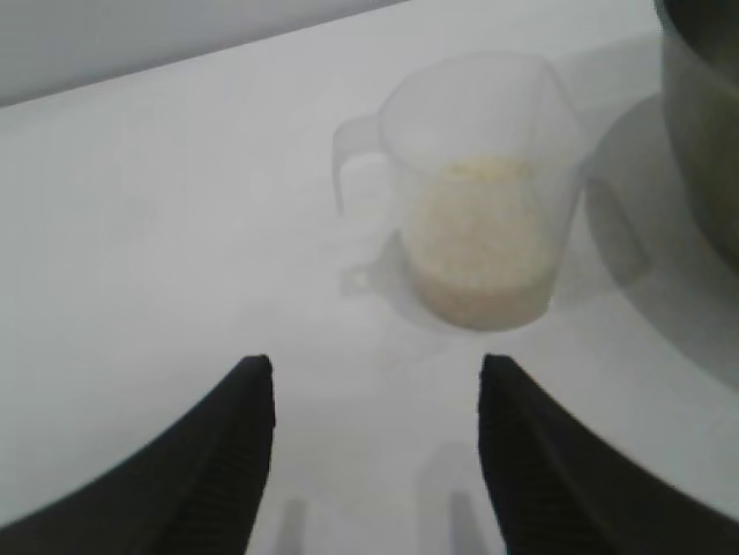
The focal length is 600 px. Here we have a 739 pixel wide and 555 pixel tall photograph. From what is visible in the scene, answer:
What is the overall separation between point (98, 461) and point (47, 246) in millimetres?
128

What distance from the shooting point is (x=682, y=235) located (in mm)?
244

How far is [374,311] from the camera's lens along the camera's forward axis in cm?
23.5

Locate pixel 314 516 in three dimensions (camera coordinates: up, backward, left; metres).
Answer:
(-0.079, -0.184, 0.020)

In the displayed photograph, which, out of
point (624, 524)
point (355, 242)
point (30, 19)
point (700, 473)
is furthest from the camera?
point (30, 19)

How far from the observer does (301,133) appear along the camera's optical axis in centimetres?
33.0

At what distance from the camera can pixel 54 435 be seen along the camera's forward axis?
0.214 m

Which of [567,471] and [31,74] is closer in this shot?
[567,471]

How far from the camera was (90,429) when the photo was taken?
215 mm

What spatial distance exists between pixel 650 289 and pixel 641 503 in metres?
0.172

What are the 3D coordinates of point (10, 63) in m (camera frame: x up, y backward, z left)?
(0.127, -0.384, 0.236)

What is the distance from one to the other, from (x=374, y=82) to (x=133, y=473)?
0.313 meters

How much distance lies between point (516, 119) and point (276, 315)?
4.74 inches

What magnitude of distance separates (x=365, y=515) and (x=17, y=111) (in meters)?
0.352

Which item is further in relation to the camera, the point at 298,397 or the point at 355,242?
the point at 355,242

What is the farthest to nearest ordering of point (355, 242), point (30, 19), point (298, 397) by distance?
point (30, 19)
point (355, 242)
point (298, 397)

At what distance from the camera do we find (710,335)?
0.211 meters

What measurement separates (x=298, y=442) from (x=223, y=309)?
0.234 feet

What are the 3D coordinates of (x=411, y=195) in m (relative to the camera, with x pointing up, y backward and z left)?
(0.021, -0.187, -0.010)

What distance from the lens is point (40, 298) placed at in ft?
0.862

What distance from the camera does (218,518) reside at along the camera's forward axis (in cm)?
8.4

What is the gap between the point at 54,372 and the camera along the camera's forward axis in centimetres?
23.4

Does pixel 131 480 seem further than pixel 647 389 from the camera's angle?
No
